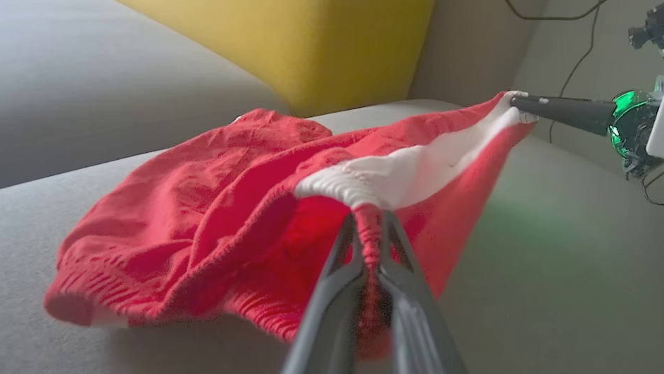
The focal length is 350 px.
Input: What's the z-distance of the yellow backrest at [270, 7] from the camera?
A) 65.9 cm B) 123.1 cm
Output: A
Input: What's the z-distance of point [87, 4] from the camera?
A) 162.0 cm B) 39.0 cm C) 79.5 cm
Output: C
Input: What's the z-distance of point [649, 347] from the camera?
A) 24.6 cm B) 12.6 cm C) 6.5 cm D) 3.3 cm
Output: A
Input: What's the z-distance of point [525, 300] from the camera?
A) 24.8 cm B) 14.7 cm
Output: A
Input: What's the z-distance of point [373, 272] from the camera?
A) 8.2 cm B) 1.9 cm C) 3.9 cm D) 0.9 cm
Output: A
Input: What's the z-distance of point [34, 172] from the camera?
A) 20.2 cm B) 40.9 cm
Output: B
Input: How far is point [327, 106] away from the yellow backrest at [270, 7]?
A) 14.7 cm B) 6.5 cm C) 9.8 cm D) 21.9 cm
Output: D
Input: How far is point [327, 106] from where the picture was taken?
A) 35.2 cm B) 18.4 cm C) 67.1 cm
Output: C
